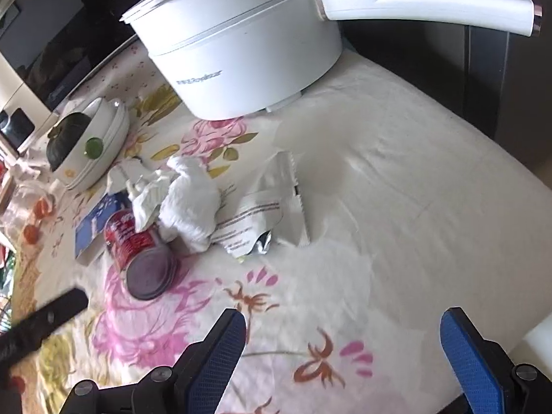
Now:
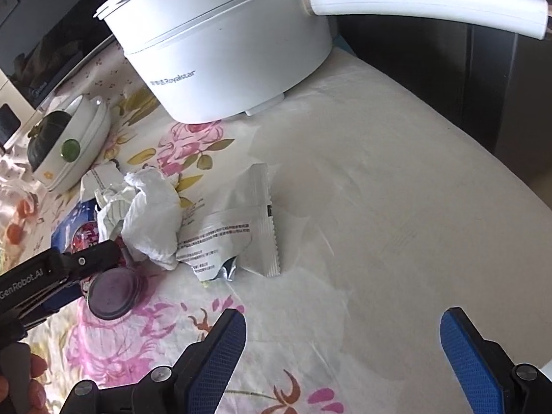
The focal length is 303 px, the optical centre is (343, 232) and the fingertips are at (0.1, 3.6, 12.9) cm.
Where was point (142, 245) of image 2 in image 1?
[186, 223]
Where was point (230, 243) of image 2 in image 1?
[264, 219]
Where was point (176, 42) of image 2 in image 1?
[204, 45]
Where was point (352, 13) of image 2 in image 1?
[362, 19]
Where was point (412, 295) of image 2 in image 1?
[431, 257]
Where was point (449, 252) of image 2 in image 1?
[461, 221]
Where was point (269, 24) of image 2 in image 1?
[288, 28]
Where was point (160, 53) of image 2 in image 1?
[189, 54]
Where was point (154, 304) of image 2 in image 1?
[189, 282]
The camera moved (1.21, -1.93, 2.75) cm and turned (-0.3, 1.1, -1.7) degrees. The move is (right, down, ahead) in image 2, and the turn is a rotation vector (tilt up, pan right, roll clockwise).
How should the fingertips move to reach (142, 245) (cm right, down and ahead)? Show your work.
Match in image 1: (186, 223)
Lens distortion: too large to triangulate
Depth ~ 17.2 cm
Right of the camera ~ -13.6 cm
Down from the camera ~ 0.9 cm
From the fingertips = (right, down, depth) - fingertips = (-13.6, 0.9, 17.2) - (0.1, 3.6, 12.9) = (-13.7, -2.7, 4.3) cm
Between the fingers? no
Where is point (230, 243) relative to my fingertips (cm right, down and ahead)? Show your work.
Match in image 1: (264, 219)
Lens distortion: too large to triangulate
Depth ~ 18.6 cm
Right of the camera ~ -7.3 cm
Down from the camera ~ 0.7 cm
From the fingertips = (right, down, depth) - fingertips = (-7.3, 0.7, 18.6) - (0.1, 3.6, 12.9) = (-7.4, -2.9, 5.7) cm
Between the fingers? no
